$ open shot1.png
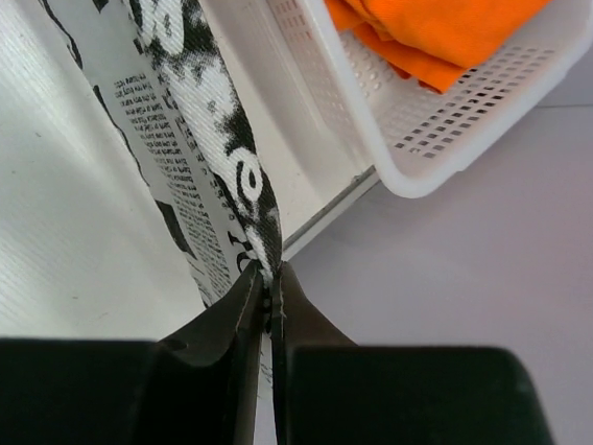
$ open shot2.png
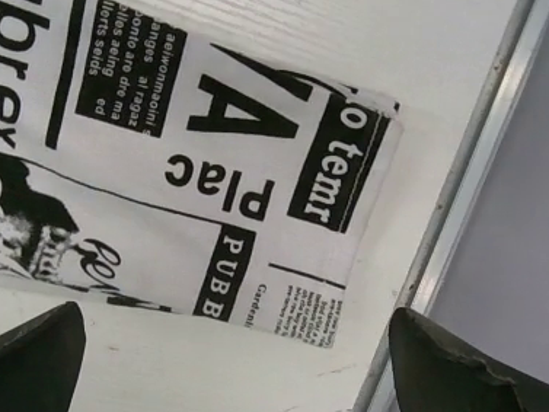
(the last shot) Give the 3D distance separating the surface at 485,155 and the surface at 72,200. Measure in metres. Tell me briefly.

About 0.215 meters.

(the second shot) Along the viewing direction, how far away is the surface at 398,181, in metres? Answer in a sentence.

That's 0.302 meters.

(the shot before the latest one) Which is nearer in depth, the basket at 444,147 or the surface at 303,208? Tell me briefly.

Closer: the basket at 444,147

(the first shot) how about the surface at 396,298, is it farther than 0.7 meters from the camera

no

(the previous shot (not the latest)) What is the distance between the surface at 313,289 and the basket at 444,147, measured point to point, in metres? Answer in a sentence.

That's roughly 0.159 meters.

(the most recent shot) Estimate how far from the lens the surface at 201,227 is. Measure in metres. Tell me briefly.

0.294 meters from the camera.

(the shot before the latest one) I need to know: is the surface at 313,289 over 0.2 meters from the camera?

yes

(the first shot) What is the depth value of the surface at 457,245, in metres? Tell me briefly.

Looks like 0.327 meters.

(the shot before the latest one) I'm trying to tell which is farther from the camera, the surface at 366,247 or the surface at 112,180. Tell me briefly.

The surface at 366,247, I'd say.

